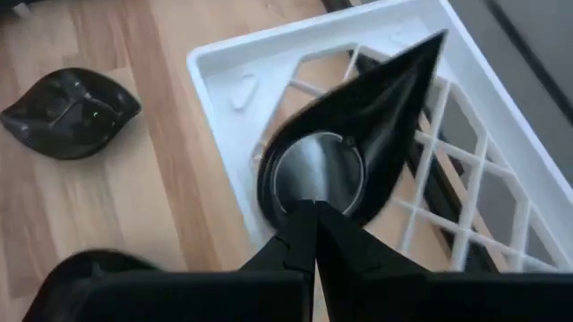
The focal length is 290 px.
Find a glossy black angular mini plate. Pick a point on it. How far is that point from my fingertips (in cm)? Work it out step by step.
Where the fingertips would meet: at (315, 211), depth ≈ 10.9 cm
Glossy black angular mini plate: at (76, 107), depth ≈ 25.5 cm
Forward = object depth − fingertip depth = 25.5 − 10.9 = 14.6 cm
Right of the fingertips ≈ -19.8 cm
Down from the fingertips ≈ -6.7 cm
Total distance = √(forward² + right² + down²) = √(14.6² + (-19.8)² + (-6.7)²) = 25.5 cm
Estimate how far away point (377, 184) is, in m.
0.116
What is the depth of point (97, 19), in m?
0.311
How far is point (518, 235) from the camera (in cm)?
13.5
